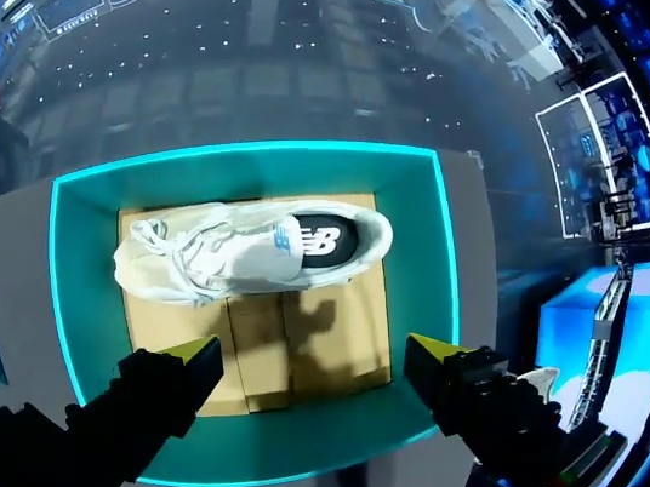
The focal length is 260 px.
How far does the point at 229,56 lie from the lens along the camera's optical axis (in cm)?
32.1

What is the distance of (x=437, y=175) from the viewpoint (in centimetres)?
23.1

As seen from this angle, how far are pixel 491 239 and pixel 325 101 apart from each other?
403mm

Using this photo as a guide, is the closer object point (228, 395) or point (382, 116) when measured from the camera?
point (228, 395)

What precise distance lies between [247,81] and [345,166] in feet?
0.775

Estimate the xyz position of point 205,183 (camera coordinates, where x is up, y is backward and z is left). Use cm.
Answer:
(6.0, -23.1, 11.8)

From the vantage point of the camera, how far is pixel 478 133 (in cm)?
46.9

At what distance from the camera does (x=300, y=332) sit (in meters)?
0.309

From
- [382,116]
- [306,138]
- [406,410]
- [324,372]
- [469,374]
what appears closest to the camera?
[469,374]

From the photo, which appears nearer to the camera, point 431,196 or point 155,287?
point 155,287

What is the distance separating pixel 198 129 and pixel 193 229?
0.187 metres

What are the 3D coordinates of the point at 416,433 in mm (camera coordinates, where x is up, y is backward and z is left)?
(-200, -205, -100)

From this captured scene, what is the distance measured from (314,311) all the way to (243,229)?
0.152m

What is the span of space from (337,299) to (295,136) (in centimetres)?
23.2

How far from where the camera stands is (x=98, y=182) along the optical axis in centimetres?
15.8

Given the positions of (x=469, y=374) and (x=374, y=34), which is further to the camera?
(x=374, y=34)

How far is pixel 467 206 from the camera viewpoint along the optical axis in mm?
424

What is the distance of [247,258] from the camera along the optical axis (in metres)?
0.209

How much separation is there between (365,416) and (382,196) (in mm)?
285

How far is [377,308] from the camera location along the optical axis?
343 mm

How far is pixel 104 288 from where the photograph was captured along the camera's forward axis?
0.206 meters

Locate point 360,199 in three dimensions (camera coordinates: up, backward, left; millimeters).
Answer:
(61, -349, -49)

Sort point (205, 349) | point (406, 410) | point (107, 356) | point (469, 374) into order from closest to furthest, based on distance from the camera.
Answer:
point (469, 374) → point (205, 349) → point (107, 356) → point (406, 410)
